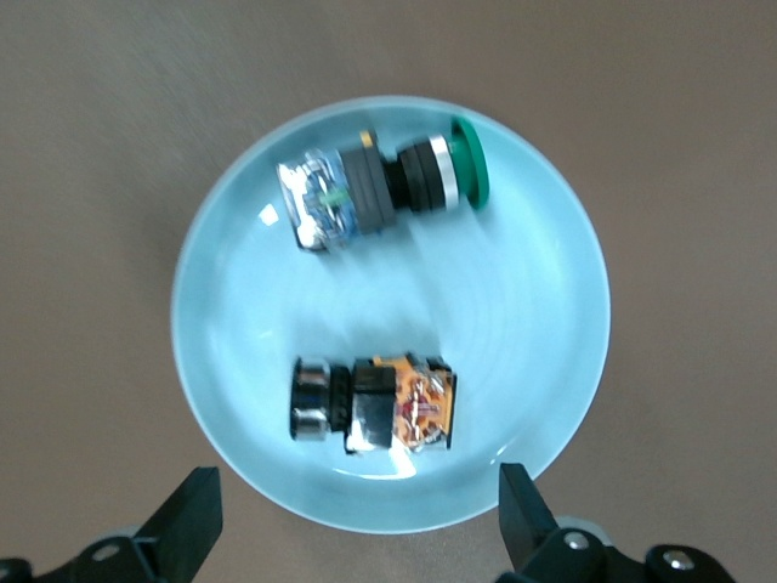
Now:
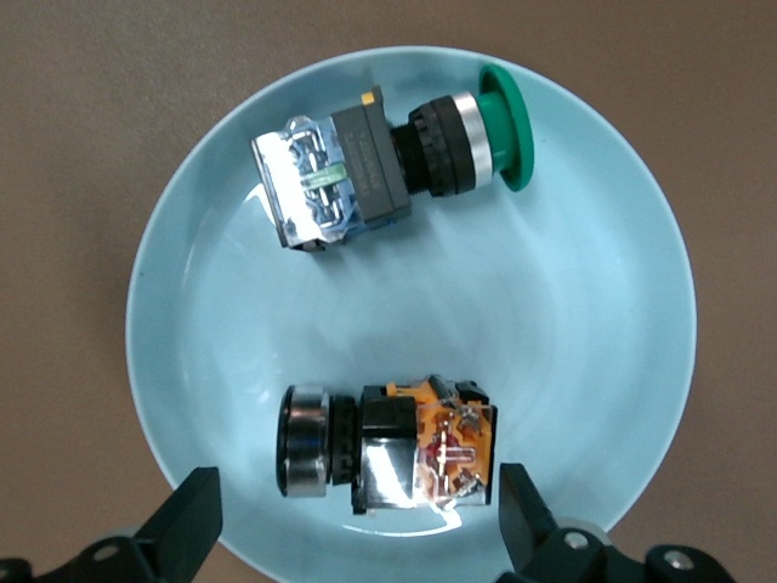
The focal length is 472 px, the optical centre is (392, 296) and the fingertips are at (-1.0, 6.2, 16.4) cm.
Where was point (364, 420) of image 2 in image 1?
[356, 383]
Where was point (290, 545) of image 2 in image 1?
[295, 483]
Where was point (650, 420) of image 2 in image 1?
[576, 389]
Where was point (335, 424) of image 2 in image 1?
[334, 385]
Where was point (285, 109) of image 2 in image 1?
[302, 141]
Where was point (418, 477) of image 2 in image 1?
[396, 427]
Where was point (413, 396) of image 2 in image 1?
[394, 366]
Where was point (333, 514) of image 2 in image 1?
[330, 456]
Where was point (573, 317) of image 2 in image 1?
[520, 307]
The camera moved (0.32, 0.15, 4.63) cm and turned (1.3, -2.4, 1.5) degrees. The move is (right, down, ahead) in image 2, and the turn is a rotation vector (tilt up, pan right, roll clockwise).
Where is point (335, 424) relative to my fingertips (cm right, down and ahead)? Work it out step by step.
In image 1: (334, 385)
Lens distortion: small
With the camera's turn undone = (334, 385) rotated by (-1.3, 2.4, -1.5) degrees = (356, 397)
Shift in y = 397 − 424 = -27 px
Pixels from centre = 397 − 296 = 101 px
Depth = (focal length × move down − pixels from centre × move ahead) / shift = (472 × 0.15 − 101 × 4.63) / (-27) = (70.8 − 467.63) / (-27) = -396.83 / (-27) = 14.7 cm
Right of the camera = (x − centre x) × depth / focal length = (335 − 392) × 14.7 / 472 = -1.8 cm
Down from the camera = (y − centre y) × depth / focal length = (424 − 296) × 14.7 / 472 = 4.0 cm
Offset = (right, down, depth) − fingertips = (-1.8, 4.0, 14.7) − (-1.0, 6.2, 16.4) = (-0.8, -2.2, -1.7) cm
If I closed now, would that point be between the fingertips? no
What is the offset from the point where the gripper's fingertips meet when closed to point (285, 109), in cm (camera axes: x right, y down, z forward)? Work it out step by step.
In image 1: (302, 141)
Lens distortion: small
With the camera's turn undone = (302, 141) rotated by (-1.3, 2.4, -1.5) degrees = (319, 156)
Shift in y = 156 − 109 = 47 px
Pixels from centre = 156 − 296 = -140 px
Depth = (focal length × move down − pixels from centre × move ahead) / shift = (472 × 0.15 − (-140) × 4.63) / 47 = (70.8 − (-648.2)) / 47 = 719 / 47 = 15.3 cm
Right of the camera = (x − centre x) × depth / focal length = (285 − 392) × 15.3 / 472 = -3.5 cm
Down from the camera = (y − centre y) × depth / focal length = (109 − 296) × 15.3 / 472 = -6.1 cm
Offset = (right, down, depth) − fingertips = (-3.5, -6.1, 15.3) − (-1.0, 6.2, 16.4) = (-2.5, -12.3, -1.1) cm
If I closed now, would that point be between the fingertips? no
